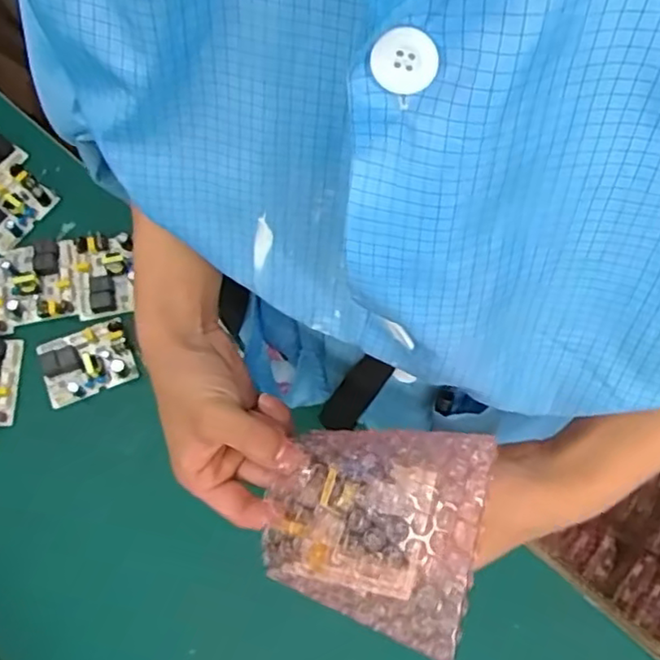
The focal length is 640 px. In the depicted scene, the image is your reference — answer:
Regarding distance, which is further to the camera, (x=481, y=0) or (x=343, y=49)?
(x=343, y=49)

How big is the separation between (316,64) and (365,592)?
9.14 inches

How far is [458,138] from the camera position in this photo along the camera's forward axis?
0.197 metres

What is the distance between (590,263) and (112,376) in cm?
45.3

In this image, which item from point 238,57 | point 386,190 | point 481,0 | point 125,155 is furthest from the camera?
point 125,155

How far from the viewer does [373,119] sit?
0.673 feet

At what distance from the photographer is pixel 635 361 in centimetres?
28.5

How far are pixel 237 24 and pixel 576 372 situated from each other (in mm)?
214

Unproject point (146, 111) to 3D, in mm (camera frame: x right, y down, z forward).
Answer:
(-74, -89, 257)

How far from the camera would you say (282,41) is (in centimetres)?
23.7

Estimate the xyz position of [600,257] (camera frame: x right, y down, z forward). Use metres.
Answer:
(0.106, -0.028, 0.252)

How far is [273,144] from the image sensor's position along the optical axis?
0.268 meters

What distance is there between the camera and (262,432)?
347 mm

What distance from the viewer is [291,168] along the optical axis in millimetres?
276

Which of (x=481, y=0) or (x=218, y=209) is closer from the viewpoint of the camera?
(x=481, y=0)

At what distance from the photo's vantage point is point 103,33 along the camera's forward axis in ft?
0.767

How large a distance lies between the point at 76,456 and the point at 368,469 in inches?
14.41

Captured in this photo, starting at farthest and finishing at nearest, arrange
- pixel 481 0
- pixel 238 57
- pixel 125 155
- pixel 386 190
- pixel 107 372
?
pixel 107 372 > pixel 125 155 > pixel 238 57 > pixel 386 190 > pixel 481 0

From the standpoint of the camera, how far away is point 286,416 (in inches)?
15.87

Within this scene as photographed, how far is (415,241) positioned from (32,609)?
1.634ft

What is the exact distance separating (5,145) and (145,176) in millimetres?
484

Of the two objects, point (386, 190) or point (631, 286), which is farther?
point (631, 286)

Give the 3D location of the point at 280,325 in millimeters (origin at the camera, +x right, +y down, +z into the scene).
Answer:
(-35, -3, 448)
